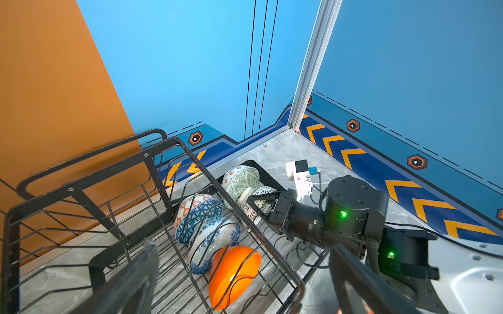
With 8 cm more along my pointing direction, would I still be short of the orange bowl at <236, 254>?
Yes
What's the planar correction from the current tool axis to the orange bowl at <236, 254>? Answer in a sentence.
The sideways and vertical offset from the gripper's axis to the orange bowl at <236, 254> is 1.3 cm to the left and 20.5 cm down.
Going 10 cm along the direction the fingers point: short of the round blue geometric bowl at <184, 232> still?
Yes
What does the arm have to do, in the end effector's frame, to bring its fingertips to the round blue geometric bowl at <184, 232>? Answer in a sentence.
It's 11.8 cm to the left, 20.0 cm down and 18.8 cm forward.
